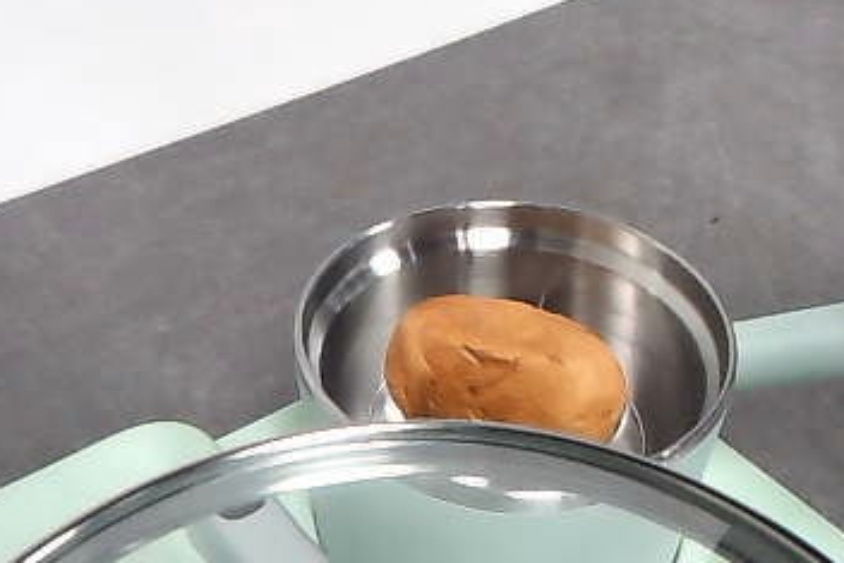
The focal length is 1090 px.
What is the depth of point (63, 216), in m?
0.68
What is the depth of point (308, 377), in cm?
36.5
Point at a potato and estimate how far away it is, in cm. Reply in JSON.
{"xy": [490, 360], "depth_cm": 38.6}
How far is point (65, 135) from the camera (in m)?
0.70
